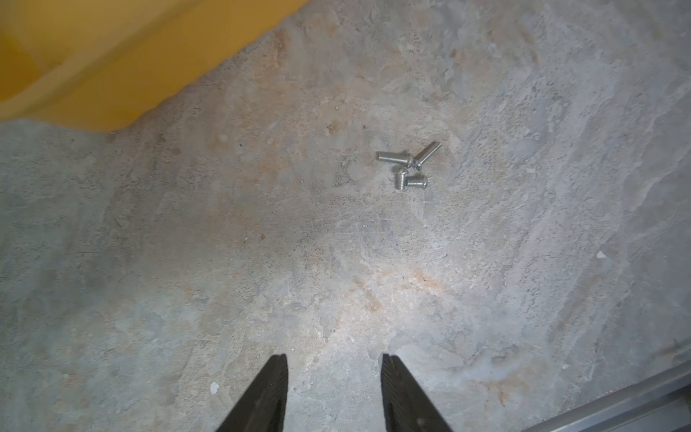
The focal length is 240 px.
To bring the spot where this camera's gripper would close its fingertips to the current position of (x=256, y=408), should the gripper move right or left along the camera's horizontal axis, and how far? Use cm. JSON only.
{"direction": "left", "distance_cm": 2.2}

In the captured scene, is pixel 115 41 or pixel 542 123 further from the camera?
pixel 542 123

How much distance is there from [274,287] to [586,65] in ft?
0.824

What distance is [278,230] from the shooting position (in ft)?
0.559

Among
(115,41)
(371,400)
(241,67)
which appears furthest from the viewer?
(371,400)

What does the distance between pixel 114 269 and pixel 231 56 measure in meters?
0.162

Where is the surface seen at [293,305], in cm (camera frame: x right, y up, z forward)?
(-3.2, -5.4, 17.6)

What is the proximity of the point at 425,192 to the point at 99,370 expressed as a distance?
271 millimetres

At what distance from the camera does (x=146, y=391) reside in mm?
183

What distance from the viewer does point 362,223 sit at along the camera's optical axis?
0.169 meters

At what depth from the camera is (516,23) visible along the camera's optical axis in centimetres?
15.6

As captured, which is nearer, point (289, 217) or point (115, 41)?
point (115, 41)

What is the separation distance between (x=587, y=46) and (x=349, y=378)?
265mm

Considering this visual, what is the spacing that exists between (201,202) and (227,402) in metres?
0.142

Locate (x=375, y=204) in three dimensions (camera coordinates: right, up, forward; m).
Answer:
(0.027, 0.014, 0.168)

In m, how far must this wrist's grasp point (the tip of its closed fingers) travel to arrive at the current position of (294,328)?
0.090

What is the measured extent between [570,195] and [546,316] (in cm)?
8.3

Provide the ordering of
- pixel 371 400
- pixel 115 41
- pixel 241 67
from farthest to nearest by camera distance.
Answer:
1. pixel 371 400
2. pixel 241 67
3. pixel 115 41

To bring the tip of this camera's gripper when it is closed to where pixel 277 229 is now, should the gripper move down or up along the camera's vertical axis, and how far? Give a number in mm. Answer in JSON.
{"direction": "up", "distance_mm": 48}

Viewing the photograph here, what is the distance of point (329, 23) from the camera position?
156mm

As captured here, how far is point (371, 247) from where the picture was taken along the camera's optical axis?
0.171 meters

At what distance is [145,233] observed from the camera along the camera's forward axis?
0.171 meters

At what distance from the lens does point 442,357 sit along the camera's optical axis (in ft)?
0.587

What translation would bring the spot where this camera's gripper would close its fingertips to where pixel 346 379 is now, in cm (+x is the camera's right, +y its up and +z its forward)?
(0.7, -5.7, 8.6)

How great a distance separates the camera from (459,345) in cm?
17.8

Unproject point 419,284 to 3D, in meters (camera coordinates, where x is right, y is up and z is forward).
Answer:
(0.059, -0.040, 0.173)
